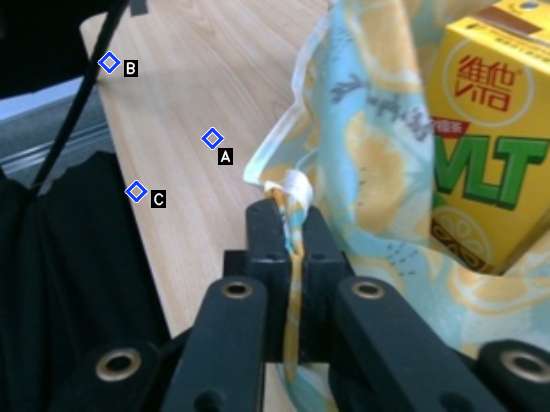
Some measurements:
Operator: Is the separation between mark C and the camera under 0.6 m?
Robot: yes
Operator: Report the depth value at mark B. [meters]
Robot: 0.365
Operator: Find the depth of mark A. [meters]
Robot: 0.280
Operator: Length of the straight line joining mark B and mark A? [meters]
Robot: 0.175
